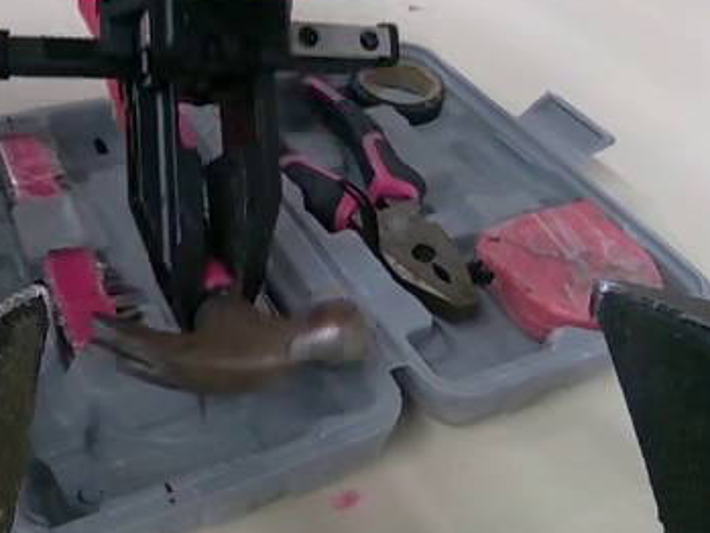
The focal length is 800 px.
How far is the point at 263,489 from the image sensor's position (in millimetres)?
216

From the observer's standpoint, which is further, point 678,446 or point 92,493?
point 92,493

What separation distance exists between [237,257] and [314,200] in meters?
0.083

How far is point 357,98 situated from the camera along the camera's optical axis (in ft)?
1.197

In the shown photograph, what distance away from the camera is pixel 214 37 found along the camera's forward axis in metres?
0.201

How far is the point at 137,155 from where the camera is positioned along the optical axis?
0.700 feet

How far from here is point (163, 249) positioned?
0.695 feet

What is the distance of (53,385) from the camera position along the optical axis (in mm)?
229

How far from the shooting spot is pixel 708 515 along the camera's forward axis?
8.2cm

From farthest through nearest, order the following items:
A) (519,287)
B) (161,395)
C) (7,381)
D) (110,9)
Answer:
(519,287)
(161,395)
(110,9)
(7,381)

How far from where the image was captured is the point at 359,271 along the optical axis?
0.274 meters

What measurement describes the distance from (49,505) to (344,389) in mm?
90

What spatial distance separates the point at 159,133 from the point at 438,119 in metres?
0.175

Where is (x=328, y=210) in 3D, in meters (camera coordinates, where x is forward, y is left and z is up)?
(0.298, 0.011, 0.021)

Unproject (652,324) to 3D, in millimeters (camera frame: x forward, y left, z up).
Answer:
(93, -32, -6)

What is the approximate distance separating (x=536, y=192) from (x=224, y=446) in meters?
0.167

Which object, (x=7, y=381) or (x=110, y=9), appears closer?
(x=7, y=381)

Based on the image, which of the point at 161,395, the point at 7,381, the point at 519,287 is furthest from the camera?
the point at 519,287

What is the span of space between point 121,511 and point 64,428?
39mm

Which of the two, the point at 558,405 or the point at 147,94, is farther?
the point at 558,405

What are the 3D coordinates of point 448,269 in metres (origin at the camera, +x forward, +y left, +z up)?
(0.279, -0.031, -0.001)

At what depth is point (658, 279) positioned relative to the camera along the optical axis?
0.935 feet
